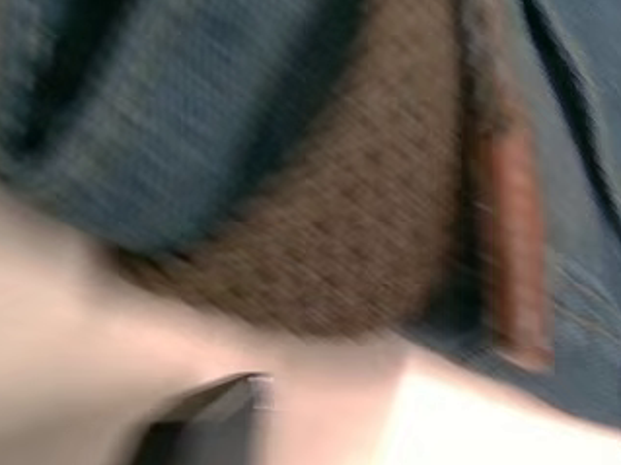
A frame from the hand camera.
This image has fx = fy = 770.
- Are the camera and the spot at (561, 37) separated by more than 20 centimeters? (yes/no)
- No
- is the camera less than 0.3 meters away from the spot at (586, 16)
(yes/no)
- Yes
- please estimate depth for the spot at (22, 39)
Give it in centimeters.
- 10.2 centimeters
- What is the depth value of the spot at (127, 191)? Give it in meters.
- 0.101 meters
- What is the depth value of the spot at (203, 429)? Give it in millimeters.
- 81 millimeters
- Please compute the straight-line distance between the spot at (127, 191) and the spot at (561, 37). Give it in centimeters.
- 10.3 centimeters
